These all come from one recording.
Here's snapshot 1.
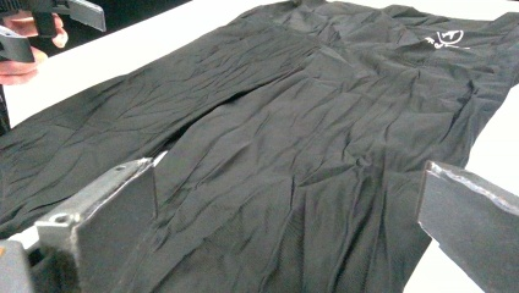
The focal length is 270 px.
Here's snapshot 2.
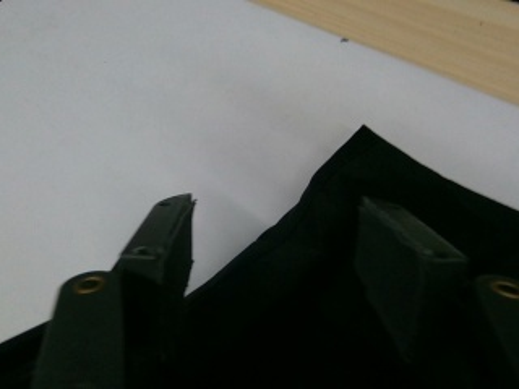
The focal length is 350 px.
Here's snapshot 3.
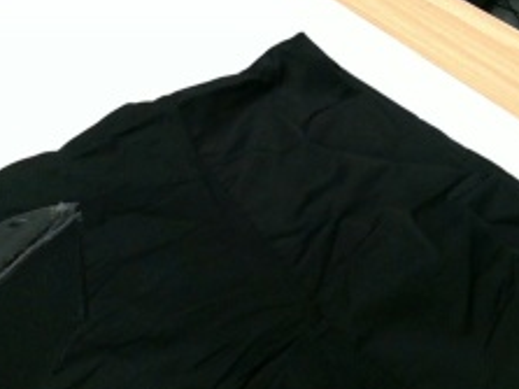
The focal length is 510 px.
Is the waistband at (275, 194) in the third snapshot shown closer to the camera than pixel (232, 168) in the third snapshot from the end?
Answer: No.
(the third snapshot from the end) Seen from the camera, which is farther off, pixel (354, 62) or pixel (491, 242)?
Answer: Pixel (354, 62).
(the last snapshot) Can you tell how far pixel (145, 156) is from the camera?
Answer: 0.274 m.
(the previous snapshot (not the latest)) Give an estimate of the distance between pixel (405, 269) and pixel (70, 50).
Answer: 0.199 m.
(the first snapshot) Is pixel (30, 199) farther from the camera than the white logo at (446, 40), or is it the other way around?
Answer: The white logo at (446, 40).
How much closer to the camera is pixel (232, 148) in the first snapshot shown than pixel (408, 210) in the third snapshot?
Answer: 0.037 m.
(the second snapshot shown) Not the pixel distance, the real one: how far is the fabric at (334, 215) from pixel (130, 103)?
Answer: 0.116 m.
